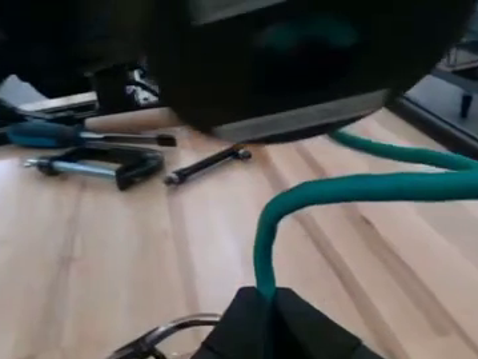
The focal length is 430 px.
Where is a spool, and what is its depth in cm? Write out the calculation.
Position in the image: (273, 68)
Opposite edges: (151, 71), (428, 71)
Size in the image = 428 − 151 = 277 px
Physical size ≈ 5.7 cm
Depth = focal length × physical size / size in the image = 430 × 5.7 / 277 = 8.8 cm
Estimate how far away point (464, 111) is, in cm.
242.8
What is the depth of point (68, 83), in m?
0.148
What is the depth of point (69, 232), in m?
0.430
